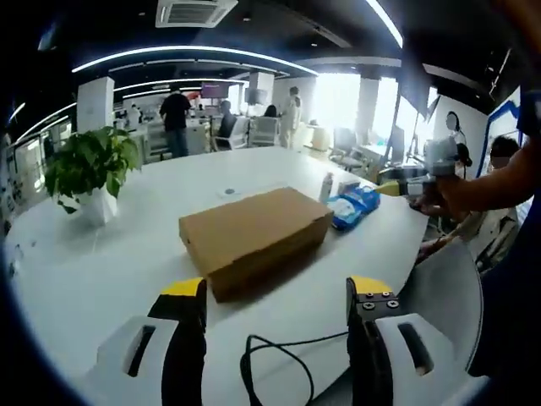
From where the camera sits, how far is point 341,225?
0.460 meters

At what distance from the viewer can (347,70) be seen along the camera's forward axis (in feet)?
12.593

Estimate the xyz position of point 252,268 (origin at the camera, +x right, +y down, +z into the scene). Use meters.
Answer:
(-0.041, 0.111, 0.280)

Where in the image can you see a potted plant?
(93, 169)

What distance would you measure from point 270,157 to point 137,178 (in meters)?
0.770

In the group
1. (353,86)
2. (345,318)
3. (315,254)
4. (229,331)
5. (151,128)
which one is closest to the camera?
(229,331)

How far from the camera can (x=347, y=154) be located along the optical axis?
2842mm

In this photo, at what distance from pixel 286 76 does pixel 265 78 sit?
80.6cm

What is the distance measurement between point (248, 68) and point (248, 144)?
13.249 ft

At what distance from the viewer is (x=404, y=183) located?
0.292 metres

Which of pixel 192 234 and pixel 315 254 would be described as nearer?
pixel 192 234

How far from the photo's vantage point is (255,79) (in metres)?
5.340

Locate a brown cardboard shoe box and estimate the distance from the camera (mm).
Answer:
[254, 237], 293 mm

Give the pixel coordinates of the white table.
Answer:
[110, 271]

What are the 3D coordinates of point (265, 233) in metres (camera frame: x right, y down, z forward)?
(-0.021, 0.056, 0.304)

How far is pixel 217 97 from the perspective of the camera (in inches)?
112.19

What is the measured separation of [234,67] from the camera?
4.770 meters

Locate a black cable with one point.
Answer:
(270, 355)

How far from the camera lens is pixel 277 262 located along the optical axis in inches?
12.77

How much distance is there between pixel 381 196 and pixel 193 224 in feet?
2.529

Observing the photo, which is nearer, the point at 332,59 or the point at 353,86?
the point at 332,59
